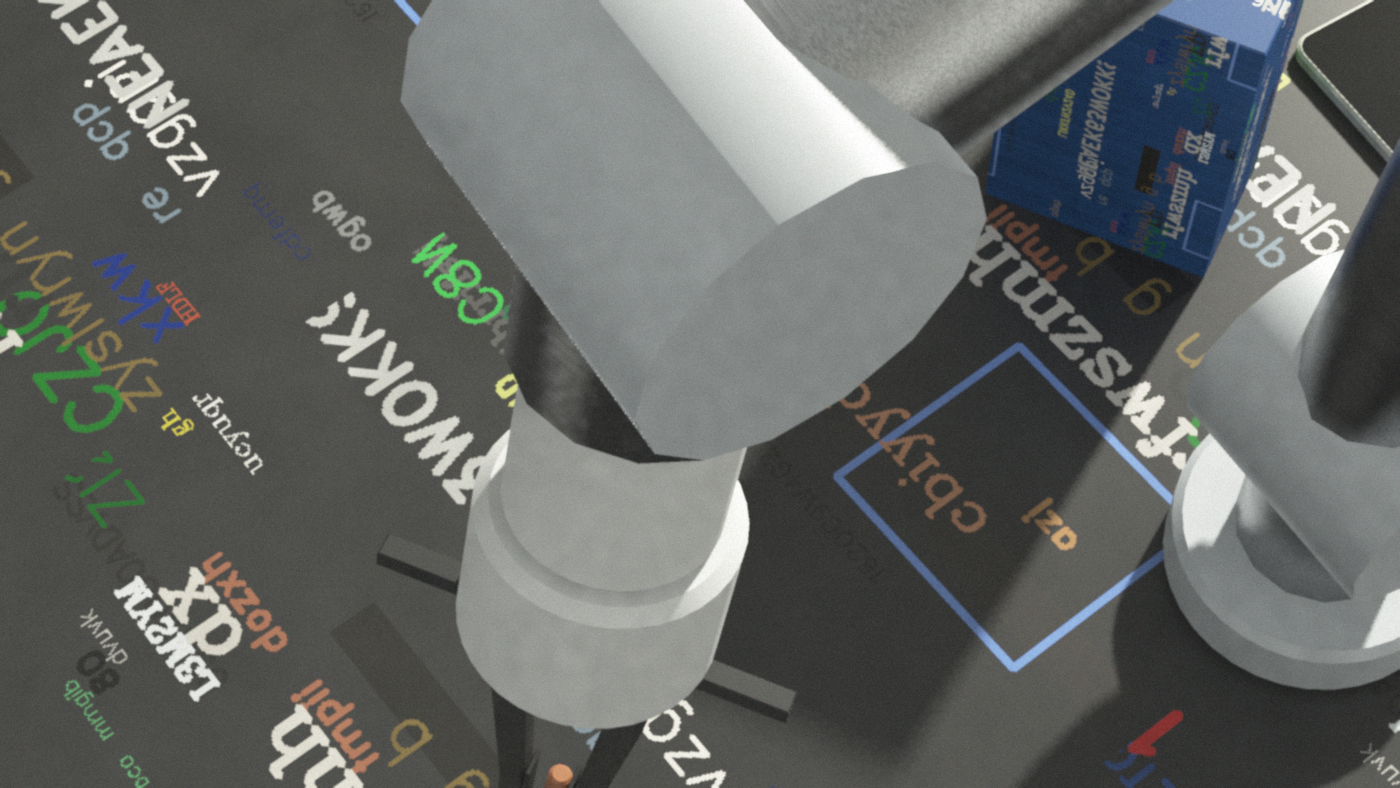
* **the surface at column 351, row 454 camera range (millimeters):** 1192
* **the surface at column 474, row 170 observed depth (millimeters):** 610
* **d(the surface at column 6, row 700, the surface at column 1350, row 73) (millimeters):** 682
